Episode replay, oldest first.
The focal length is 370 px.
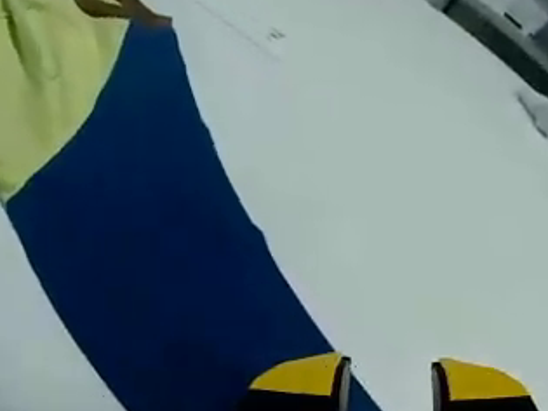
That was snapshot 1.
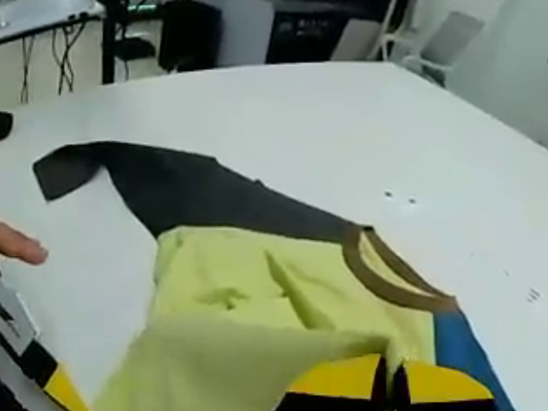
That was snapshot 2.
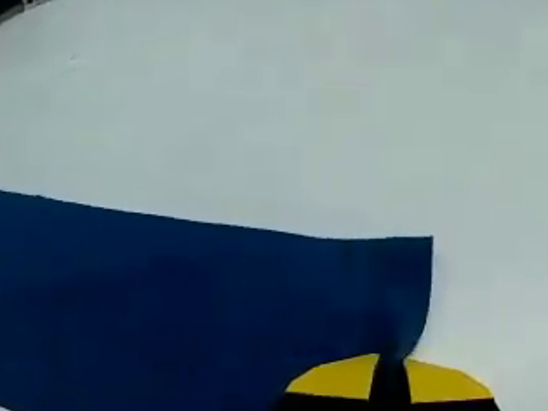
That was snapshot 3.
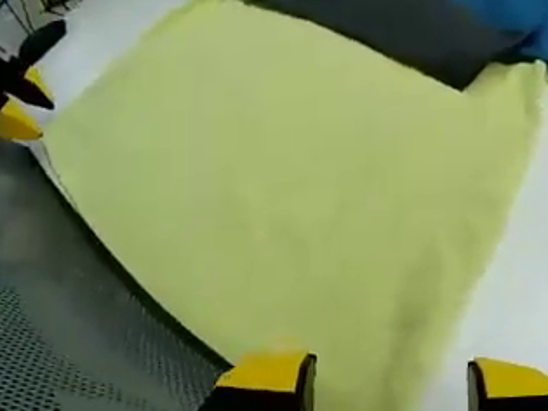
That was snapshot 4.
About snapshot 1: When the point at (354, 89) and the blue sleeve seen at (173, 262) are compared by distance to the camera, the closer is the blue sleeve seen at (173, 262).
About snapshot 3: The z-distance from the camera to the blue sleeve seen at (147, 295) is 0.154m.
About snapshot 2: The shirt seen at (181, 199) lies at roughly 0.396m from the camera.
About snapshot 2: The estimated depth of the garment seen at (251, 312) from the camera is 0.292m.
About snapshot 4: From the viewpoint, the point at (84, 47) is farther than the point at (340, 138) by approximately 0.192m.
